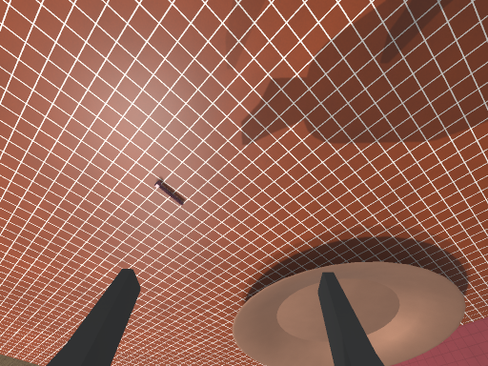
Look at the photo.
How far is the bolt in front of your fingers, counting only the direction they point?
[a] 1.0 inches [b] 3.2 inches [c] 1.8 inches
b
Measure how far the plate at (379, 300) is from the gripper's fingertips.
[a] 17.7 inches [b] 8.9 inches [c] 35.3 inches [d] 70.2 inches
b
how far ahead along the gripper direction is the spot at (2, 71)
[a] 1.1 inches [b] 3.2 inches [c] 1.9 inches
b
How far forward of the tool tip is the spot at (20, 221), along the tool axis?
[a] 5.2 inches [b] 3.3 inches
b
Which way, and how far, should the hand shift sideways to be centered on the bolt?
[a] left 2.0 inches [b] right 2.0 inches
a
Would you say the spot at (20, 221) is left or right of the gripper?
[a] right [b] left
b
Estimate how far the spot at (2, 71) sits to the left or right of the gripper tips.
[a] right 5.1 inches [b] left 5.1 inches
b
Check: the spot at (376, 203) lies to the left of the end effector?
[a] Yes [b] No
b
